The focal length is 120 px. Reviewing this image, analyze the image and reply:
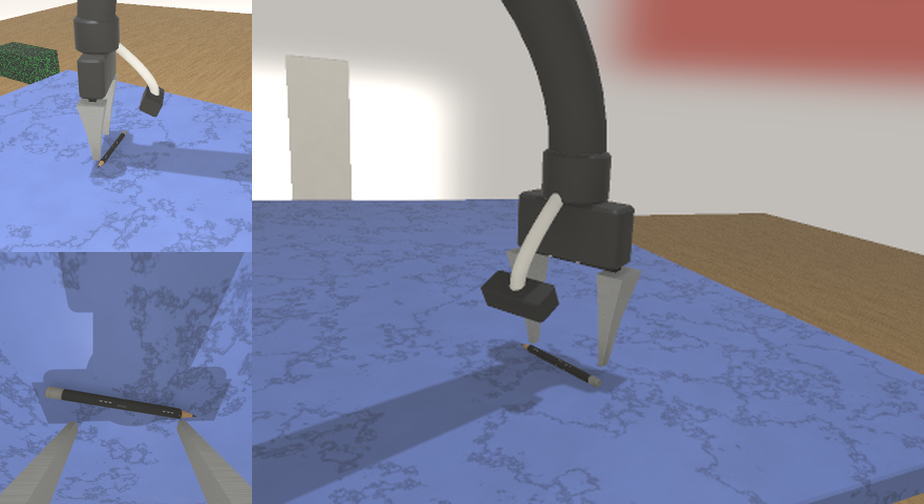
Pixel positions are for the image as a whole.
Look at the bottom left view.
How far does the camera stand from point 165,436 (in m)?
0.122

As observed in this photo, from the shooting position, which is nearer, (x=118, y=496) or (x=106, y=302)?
(x=106, y=302)

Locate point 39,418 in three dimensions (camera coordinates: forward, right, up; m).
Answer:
(0.110, -0.079, -0.037)

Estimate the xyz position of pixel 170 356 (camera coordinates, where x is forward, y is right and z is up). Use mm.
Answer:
(85, 31, 15)

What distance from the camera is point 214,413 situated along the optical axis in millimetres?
109

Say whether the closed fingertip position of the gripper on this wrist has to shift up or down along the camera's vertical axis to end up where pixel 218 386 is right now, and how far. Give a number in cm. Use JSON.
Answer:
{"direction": "up", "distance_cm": 3.3}

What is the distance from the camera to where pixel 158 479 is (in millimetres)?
162

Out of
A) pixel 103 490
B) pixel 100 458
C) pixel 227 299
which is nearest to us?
pixel 227 299

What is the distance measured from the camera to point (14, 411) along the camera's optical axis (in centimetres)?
10.6

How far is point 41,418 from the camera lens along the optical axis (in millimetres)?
110

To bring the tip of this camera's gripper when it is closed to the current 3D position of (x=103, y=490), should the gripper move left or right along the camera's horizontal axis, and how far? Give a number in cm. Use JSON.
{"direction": "left", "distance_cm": 3.4}

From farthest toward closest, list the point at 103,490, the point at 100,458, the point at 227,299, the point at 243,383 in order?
the point at 103,490, the point at 100,458, the point at 243,383, the point at 227,299

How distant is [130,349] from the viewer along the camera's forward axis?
0.270 ft

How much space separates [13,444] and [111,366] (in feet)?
0.446

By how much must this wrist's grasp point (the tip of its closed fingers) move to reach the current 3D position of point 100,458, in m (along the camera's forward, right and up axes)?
(0.036, -0.030, -0.052)

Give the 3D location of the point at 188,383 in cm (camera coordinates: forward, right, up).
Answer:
(9.5, 5.0, -0.4)

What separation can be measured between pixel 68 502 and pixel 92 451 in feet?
0.456

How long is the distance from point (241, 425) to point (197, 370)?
0.274 ft

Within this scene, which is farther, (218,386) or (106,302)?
(218,386)

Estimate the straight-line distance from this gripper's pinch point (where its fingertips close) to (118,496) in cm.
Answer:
16.0

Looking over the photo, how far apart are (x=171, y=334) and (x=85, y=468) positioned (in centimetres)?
17.4

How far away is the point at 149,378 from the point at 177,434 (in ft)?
0.235

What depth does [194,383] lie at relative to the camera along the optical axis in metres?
0.095

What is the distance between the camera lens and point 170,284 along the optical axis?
0.218ft

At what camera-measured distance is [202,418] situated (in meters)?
0.112

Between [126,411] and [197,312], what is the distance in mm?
89
